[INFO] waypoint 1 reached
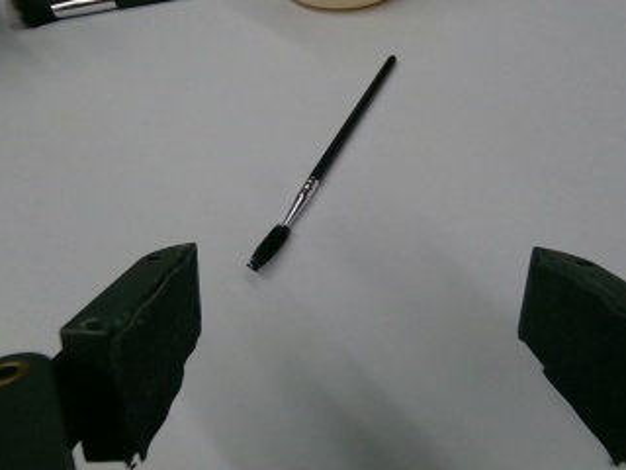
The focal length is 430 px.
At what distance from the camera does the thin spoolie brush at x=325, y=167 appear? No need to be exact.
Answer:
Seen from the camera, the thin spoolie brush at x=325, y=167 lies at a depth of 209 millimetres.
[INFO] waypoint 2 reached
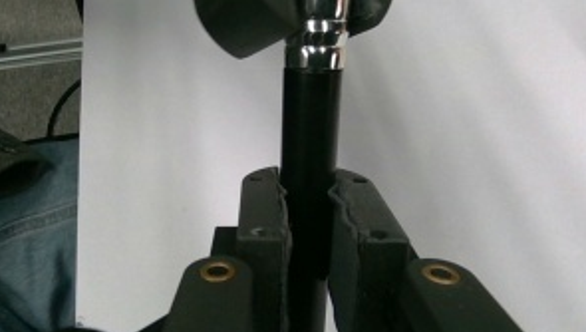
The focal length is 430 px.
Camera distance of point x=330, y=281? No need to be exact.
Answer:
Point x=330, y=281 appears at a camera distance of 88 millimetres.
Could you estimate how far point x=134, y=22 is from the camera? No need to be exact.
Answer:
From the look of it, point x=134, y=22 is 239 millimetres from the camera.
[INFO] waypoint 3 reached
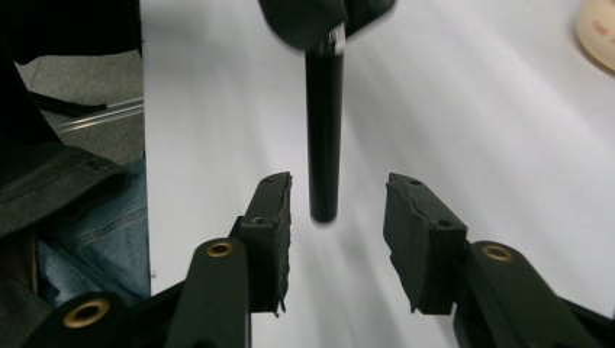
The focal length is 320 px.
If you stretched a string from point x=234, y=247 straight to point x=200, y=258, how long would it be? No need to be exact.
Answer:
Measured point to point, point x=234, y=247 and point x=200, y=258 are 7 millimetres apart.
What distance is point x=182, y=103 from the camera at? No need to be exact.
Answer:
From the viewpoint of this photo, point x=182, y=103 is 219 millimetres away.
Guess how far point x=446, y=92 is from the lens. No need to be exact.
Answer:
Measured from the camera, point x=446, y=92 is 205 millimetres away.
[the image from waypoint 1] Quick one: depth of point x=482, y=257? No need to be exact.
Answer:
The distance between the lens and point x=482, y=257 is 173 millimetres.
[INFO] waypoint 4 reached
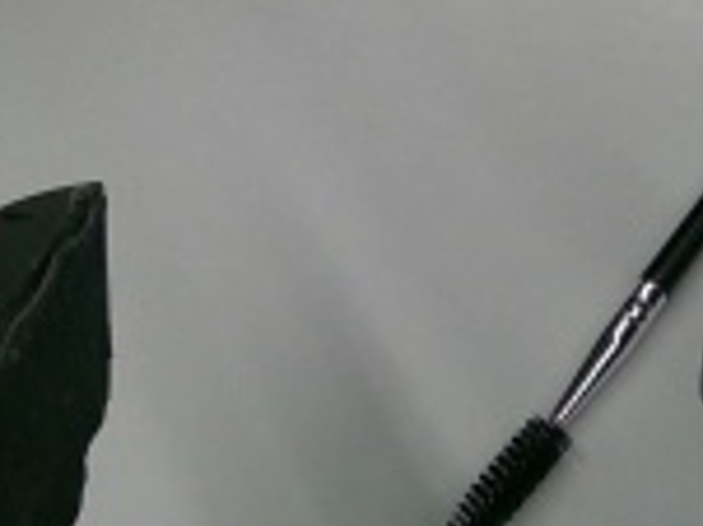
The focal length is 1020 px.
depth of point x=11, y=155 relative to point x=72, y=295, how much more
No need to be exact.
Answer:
In this image, point x=11, y=155 is behind point x=72, y=295 by roughly 114 millimetres.
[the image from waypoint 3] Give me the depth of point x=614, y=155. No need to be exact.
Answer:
In camera coordinates, point x=614, y=155 has a depth of 169 millimetres.
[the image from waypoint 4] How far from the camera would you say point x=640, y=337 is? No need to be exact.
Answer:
The distance from the camera to point x=640, y=337 is 173 millimetres.
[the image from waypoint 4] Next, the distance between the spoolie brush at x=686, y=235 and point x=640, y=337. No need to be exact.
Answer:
A straight line from the spoolie brush at x=686, y=235 to point x=640, y=337 would be 21 millimetres long.
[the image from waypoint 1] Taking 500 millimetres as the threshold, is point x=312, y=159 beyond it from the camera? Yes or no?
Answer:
No
